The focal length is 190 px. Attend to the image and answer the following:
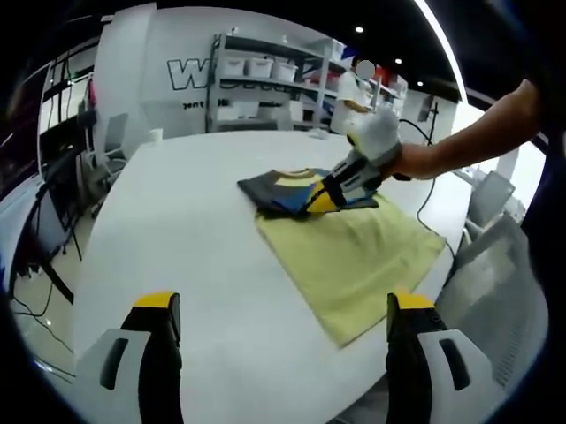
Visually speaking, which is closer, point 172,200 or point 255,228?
point 255,228

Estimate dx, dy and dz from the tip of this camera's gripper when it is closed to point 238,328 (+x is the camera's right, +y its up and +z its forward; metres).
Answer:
(-0.047, -0.069, 0.037)

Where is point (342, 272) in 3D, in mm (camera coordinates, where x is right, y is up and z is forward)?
(77, -84, 242)

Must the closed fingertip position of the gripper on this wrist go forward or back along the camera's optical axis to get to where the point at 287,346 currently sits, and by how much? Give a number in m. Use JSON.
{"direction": "forward", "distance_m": 0.027}

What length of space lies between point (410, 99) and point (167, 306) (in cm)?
645.1

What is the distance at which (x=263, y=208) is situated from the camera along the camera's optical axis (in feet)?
1.106

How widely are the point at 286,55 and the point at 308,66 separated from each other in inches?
23.42

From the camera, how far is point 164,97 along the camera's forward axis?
174.9cm

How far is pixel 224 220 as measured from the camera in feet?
1.017

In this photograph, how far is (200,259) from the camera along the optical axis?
23.2cm

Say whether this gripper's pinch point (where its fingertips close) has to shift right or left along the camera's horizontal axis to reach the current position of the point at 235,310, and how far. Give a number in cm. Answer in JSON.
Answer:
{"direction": "left", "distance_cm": 5.3}

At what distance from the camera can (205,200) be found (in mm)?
355

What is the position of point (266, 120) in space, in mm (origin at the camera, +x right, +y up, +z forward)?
(-252, 1142, 2156)

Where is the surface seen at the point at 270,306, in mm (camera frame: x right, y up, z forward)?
(-18, -105, 191)

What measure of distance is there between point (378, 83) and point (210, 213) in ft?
13.581

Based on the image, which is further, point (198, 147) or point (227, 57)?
point (227, 57)

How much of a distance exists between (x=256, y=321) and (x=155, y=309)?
0.418 feet

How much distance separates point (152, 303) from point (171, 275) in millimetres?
151

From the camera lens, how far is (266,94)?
2543 millimetres

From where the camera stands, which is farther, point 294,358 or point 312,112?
point 312,112

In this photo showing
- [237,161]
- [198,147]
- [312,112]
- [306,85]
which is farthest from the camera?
[312,112]

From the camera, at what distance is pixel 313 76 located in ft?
8.491

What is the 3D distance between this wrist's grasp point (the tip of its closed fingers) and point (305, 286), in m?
0.105

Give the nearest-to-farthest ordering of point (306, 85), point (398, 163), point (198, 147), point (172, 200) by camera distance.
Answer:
point (398, 163), point (172, 200), point (198, 147), point (306, 85)

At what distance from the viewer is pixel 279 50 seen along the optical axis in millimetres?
1958

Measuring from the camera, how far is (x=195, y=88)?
1933mm

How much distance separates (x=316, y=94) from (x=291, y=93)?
43.2 centimetres
